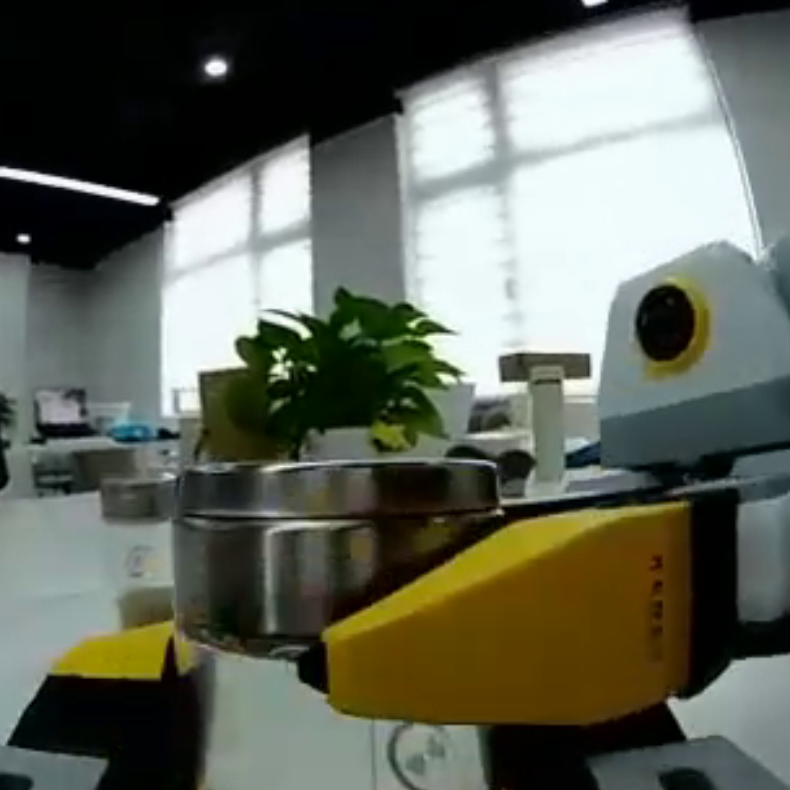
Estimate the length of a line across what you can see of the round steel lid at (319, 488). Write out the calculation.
Physical size ≈ 4.8 cm
Opposite edges: (180, 492), (497, 485)
Size in pixels = √((497 − 180)² + (492 − 485)²) = 317 px
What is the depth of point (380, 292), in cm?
284.2
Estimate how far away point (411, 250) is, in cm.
275.6
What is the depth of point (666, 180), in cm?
193.7
